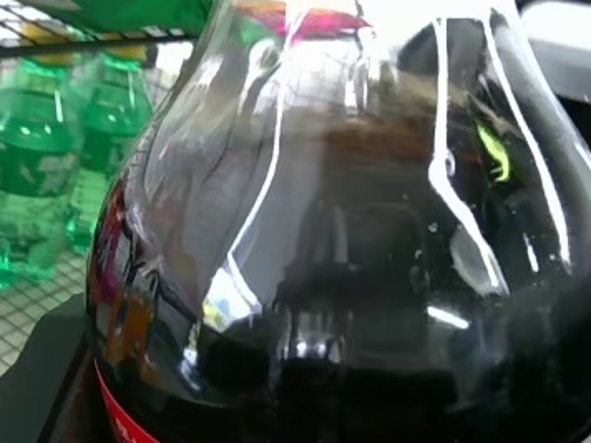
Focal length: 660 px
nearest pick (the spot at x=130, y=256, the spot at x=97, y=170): spot at x=130, y=256
